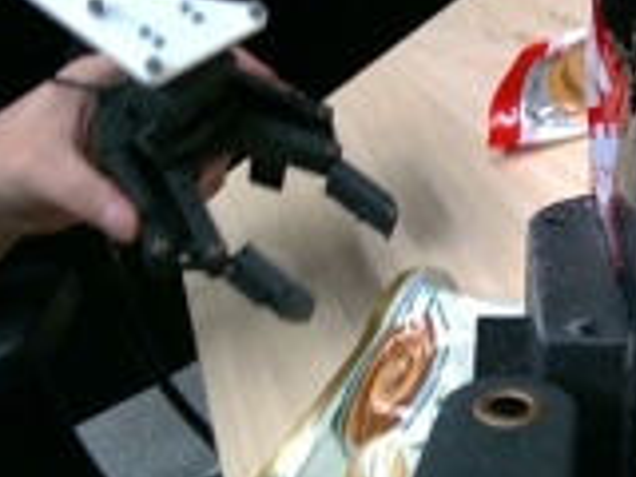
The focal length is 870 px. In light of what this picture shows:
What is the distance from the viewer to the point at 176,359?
151.2cm

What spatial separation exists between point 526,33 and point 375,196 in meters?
0.192

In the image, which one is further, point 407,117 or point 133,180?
point 407,117

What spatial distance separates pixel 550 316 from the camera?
0.263 ft

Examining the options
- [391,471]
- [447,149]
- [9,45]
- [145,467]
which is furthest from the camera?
[145,467]

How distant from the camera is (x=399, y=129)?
1.784 ft

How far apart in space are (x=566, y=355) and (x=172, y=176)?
1.117ft

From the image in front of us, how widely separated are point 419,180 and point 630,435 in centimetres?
41.3

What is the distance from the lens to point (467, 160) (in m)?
0.467

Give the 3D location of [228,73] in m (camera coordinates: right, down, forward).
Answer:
(-0.039, -0.077, 0.419)

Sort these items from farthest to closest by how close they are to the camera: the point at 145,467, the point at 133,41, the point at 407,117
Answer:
the point at 145,467, the point at 407,117, the point at 133,41

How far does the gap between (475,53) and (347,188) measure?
0.631ft

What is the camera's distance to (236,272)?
0.385 metres

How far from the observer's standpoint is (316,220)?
1.727 feet

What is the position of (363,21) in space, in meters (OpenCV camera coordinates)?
(0.066, -0.305, 1.220)

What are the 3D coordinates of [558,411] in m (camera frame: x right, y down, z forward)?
(0.020, 0.014, 0.069)

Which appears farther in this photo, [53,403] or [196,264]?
[53,403]

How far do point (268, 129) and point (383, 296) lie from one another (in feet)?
0.317

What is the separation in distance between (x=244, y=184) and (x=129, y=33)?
257 millimetres

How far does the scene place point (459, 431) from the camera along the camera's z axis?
69 millimetres

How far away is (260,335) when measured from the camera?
47.4 cm

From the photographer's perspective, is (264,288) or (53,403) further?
(53,403)

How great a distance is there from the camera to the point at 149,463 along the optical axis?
161.0cm
